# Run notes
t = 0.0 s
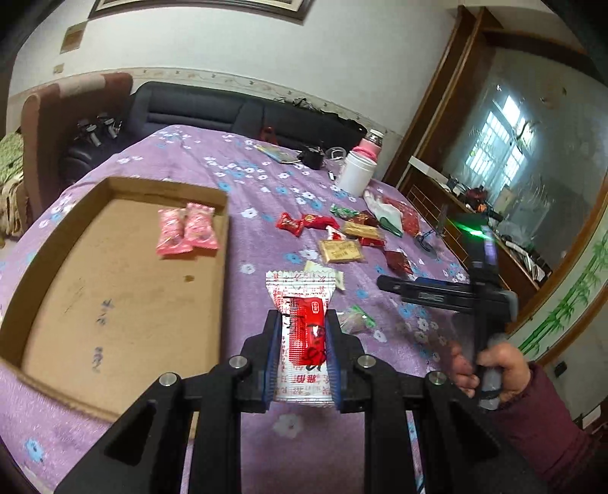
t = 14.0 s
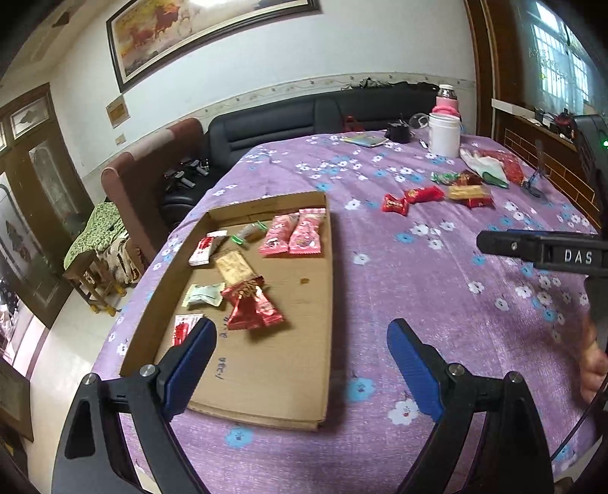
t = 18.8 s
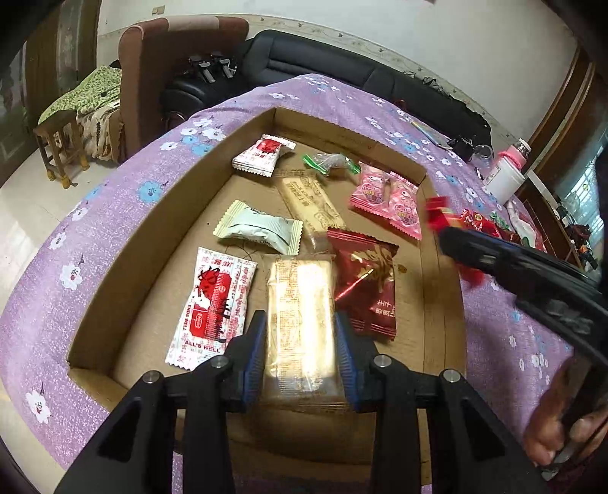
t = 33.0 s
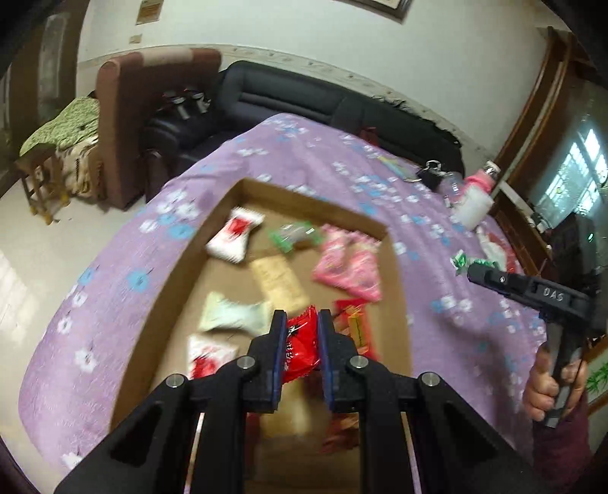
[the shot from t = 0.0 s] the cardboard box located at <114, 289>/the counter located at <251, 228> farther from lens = counter
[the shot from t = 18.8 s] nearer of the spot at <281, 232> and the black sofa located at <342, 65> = spot at <281, 232>
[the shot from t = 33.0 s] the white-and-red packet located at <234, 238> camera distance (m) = 0.227
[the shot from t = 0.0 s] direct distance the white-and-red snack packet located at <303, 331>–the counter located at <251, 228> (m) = 0.254
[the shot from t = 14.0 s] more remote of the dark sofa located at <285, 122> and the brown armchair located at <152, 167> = dark sofa
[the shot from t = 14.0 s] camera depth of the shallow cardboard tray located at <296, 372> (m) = 0.186
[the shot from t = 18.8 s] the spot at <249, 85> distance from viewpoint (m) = 1.164
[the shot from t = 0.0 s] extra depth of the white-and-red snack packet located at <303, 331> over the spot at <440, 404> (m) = 0.059
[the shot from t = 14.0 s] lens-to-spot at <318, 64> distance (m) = 1.276
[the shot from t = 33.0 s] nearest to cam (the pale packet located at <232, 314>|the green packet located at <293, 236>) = pale packet
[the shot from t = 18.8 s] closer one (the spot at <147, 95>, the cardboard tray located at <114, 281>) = cardboard tray located at <114, 281>
